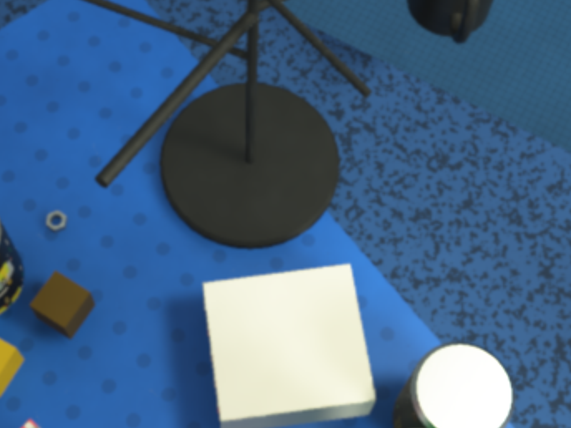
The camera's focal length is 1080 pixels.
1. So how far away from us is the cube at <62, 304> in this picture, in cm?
87.2
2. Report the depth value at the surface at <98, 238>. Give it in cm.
93.3
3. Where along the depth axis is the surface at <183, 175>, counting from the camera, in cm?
94.3
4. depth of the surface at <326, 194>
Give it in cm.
94.1
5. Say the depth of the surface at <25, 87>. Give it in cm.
98.5
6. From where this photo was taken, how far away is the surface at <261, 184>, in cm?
94.2
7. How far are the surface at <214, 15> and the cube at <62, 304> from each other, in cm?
32.4
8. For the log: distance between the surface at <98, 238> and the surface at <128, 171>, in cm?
6.7
